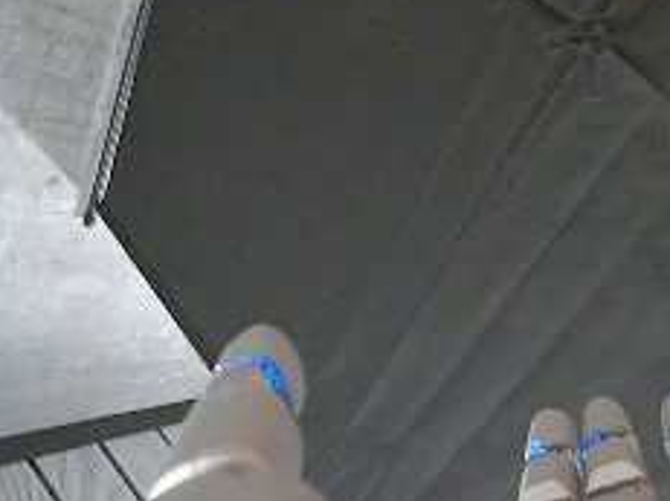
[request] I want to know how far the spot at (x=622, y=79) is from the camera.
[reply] 28.8 inches
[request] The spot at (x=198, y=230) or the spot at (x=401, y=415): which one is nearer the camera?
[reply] The spot at (x=401, y=415)
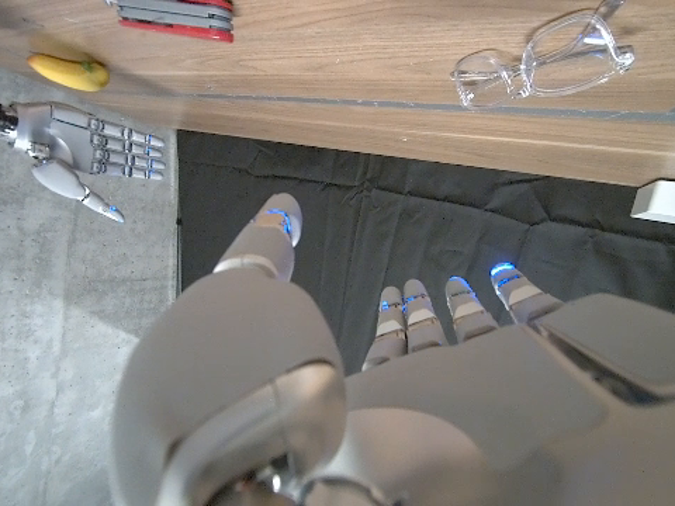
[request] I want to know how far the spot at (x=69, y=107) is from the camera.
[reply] 19.1 inches
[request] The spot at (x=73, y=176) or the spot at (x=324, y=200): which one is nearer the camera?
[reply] The spot at (x=73, y=176)
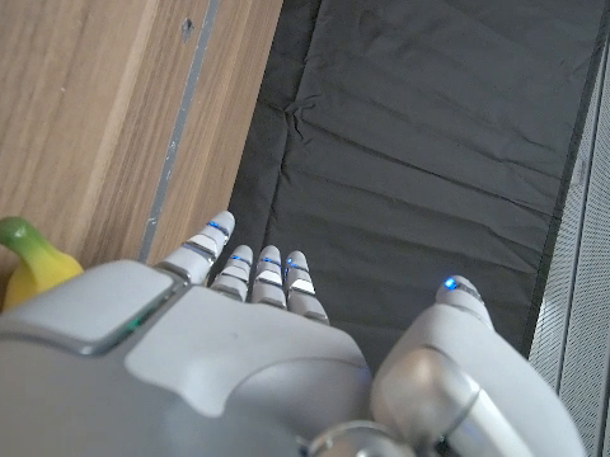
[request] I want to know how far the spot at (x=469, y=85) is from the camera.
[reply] 28.1 inches
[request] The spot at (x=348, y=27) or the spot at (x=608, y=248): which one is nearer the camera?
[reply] The spot at (x=348, y=27)
